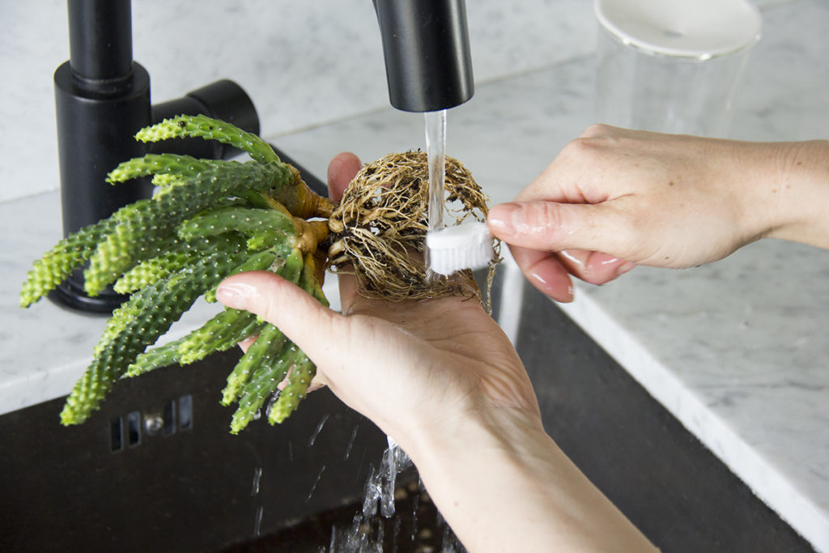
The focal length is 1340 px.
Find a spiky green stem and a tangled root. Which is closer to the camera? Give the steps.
Spiky green stem: pixel (140, 332), depth ≈ 49.6 cm
Tangled root: pixel (400, 228), depth ≈ 56.4 cm
Compare the depths: 49.6 < 56.4
Answer: spiky green stem
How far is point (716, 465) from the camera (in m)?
0.62
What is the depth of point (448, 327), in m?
0.57
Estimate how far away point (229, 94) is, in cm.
65.2
